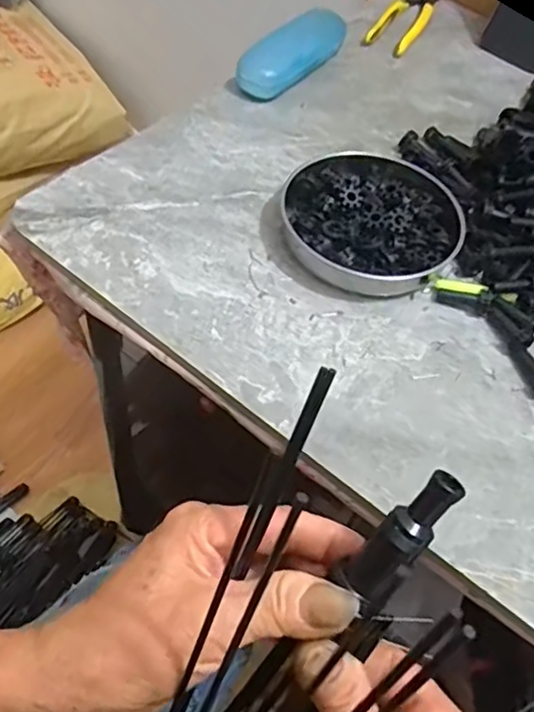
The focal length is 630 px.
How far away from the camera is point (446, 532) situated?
14.63 inches

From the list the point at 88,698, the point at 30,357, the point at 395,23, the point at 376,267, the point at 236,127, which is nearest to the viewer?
the point at 88,698

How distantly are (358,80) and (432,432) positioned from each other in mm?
415

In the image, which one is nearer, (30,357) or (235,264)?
(235,264)

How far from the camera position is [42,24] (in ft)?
4.33

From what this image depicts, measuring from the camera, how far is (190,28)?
190.9 cm

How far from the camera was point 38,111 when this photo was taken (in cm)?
115.7

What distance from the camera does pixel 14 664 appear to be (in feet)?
0.75

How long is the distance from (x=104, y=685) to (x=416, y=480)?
0.23 metres

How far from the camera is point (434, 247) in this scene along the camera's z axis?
19.62 inches

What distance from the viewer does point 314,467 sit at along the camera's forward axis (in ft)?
1.30

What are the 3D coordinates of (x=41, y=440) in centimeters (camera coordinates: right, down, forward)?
(-45.0, 16.9, 123.8)

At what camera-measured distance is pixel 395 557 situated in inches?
9.36

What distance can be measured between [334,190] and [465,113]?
0.787ft

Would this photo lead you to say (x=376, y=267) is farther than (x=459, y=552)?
Yes

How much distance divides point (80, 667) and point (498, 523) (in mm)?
261

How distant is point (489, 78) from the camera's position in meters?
0.69

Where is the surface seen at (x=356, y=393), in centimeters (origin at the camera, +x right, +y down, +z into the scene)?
(6.0, 2.5, 42.6)

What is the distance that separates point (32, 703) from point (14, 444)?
107.4cm

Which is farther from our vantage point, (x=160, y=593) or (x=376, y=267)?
(x=376, y=267)

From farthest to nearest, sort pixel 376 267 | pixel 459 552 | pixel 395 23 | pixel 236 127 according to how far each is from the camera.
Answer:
1. pixel 395 23
2. pixel 236 127
3. pixel 376 267
4. pixel 459 552

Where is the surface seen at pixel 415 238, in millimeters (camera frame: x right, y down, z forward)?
(115, -91, 496)

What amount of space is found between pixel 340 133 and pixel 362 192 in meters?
0.13
